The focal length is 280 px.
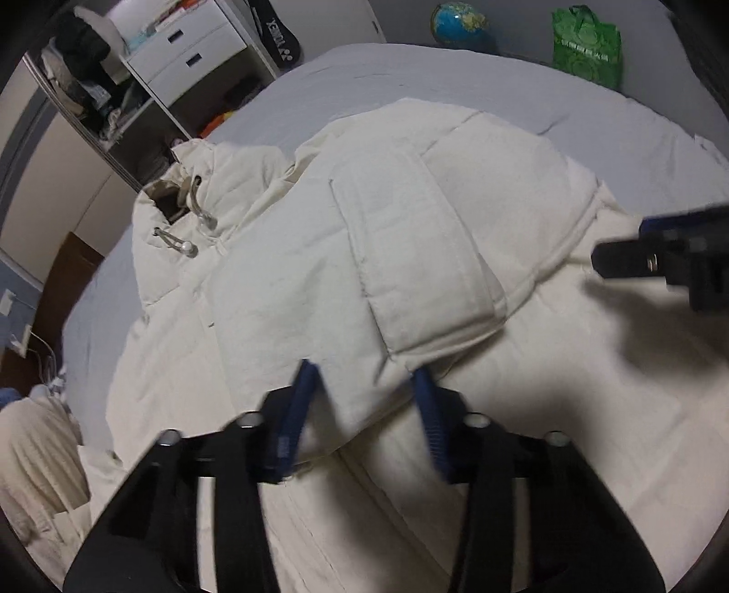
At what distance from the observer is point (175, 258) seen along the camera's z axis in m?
0.264

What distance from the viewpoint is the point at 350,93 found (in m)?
0.401

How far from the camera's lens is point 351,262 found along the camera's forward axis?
0.395ft

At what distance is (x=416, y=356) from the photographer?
0.353ft

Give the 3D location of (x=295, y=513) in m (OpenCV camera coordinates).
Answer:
(-0.043, 0.131, 0.132)

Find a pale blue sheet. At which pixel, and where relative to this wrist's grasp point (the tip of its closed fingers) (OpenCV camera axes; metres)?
(364, 86), offset (-0.001, -0.415, 0.268)

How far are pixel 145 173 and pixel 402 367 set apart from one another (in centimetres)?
183.4

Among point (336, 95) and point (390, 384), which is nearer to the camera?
point (390, 384)

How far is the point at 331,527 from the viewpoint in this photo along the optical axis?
0.121 metres

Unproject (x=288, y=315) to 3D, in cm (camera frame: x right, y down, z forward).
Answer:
(-3.6, 0.7, 13.0)

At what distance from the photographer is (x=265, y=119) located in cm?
49.4

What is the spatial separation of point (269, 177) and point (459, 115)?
203 millimetres

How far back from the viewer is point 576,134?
0.647 feet

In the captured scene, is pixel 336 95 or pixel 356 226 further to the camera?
pixel 336 95

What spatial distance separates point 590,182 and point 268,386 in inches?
9.41

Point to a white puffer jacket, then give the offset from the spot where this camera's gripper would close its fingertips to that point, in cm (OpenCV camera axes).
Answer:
(283,283), offset (-4.0, -4.3, 0.4)

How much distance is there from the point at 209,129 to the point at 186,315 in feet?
4.920

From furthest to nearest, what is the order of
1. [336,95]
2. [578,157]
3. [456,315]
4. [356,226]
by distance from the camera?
[336,95]
[578,157]
[356,226]
[456,315]

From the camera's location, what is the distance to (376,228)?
11.8cm
